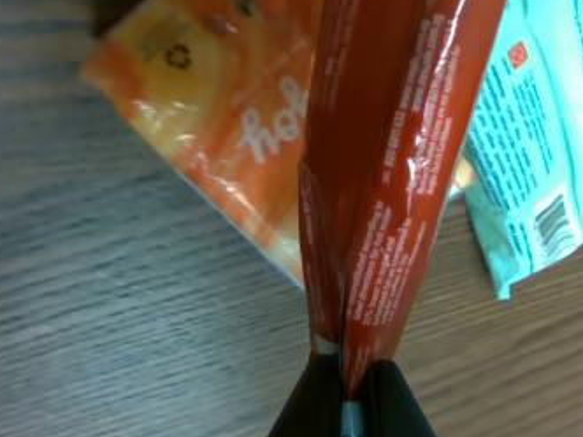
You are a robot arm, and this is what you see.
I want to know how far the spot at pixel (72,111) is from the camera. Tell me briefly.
13.3 centimeters or so.

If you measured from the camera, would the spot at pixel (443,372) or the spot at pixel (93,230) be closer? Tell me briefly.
The nearer one is the spot at pixel (93,230).

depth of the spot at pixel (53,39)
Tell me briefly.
Its depth is about 12.5 centimeters.

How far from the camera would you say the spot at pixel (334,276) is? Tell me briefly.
Roughly 8.3 centimeters.

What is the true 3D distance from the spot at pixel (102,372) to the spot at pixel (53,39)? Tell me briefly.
Around 9.2 centimeters, point to point.

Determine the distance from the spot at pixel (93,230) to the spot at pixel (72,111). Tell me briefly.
Close to 3.1 centimeters.

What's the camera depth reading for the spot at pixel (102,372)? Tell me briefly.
Roughly 17.0 centimeters from the viewpoint.

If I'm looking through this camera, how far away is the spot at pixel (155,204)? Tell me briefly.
Depth: 14.9 centimeters.

